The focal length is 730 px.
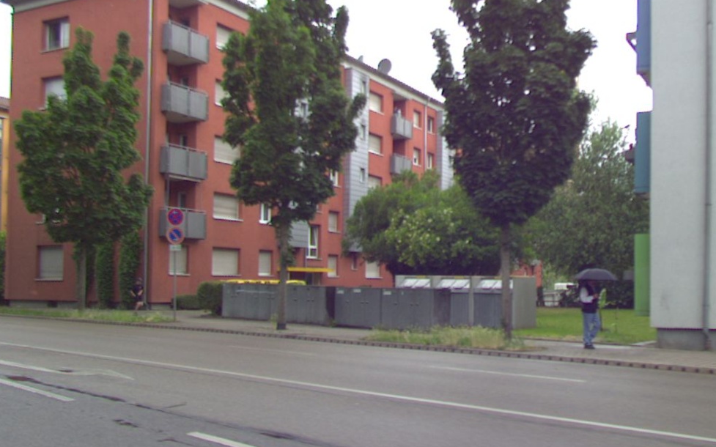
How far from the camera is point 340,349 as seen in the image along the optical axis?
1856 centimetres

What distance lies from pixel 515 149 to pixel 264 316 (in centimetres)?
1243

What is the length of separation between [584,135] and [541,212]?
6.95 feet

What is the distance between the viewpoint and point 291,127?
68.2ft

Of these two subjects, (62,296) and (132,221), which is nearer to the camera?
(132,221)

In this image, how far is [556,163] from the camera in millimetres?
15225

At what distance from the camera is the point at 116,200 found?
3037 centimetres

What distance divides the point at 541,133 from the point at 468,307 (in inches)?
386

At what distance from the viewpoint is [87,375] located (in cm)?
1280

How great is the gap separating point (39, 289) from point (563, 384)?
109 ft

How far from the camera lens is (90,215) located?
30.0 meters

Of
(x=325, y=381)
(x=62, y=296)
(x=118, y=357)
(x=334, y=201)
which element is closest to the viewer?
(x=325, y=381)

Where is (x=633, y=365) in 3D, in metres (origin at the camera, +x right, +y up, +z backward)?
(5.16, -2.58, -13.08)

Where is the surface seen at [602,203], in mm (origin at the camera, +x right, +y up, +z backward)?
(14327, 1163, -41409)

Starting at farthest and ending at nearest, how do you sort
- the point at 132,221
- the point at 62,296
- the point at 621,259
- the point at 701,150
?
the point at 621,259, the point at 62,296, the point at 132,221, the point at 701,150

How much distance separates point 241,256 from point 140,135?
7.66m

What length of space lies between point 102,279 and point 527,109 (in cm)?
2579

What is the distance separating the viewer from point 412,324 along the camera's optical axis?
21251mm

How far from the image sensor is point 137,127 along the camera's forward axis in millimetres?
30777

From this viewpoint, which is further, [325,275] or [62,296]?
[325,275]

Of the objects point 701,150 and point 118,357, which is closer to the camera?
point 701,150

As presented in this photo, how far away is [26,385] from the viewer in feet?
38.9

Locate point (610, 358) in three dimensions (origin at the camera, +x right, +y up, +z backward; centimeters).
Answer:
(510, -265, -1420)
